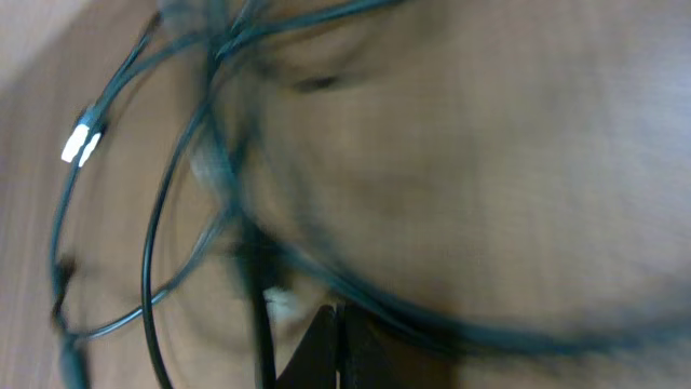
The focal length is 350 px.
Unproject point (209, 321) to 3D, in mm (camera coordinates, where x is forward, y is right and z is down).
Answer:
(131, -50, 48)

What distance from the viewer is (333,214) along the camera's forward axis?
0.107 meters

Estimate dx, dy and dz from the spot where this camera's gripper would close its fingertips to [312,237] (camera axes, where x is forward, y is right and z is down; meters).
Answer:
(0.015, -0.009, -0.021)

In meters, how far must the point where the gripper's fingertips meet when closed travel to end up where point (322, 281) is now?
0.015

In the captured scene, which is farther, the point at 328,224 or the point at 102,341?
the point at 102,341

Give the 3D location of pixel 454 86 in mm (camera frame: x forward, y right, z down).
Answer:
(91, 29, -28)

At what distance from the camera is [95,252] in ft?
0.625

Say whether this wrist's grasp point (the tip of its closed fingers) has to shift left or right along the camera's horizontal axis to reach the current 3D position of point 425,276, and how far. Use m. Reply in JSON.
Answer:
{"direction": "right", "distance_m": 0.021}

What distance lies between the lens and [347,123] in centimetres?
10.9

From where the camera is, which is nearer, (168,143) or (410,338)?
(410,338)

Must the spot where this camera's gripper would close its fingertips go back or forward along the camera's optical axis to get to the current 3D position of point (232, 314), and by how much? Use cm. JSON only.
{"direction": "forward", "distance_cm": 3.0}

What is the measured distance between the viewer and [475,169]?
8.5 centimetres

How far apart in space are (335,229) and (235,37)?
0.098 m

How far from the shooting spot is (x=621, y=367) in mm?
65

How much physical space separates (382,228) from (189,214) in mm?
91

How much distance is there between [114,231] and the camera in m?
0.181

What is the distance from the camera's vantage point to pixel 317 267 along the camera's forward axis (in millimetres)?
107

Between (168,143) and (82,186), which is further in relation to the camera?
(82,186)

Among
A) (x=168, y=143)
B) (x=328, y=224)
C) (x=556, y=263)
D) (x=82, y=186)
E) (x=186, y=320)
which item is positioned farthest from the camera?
(x=82, y=186)

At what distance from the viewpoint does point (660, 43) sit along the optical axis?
6.9 cm

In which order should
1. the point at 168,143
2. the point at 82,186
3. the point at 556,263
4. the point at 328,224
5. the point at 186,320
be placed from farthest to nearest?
the point at 82,186, the point at 168,143, the point at 186,320, the point at 328,224, the point at 556,263

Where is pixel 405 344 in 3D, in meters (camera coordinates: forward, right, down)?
(0.089, 0.016, 0.038)

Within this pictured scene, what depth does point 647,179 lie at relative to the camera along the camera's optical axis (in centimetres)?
6.7

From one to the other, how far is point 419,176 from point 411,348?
44 mm

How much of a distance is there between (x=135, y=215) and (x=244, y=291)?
87 millimetres

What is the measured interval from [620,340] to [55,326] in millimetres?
267
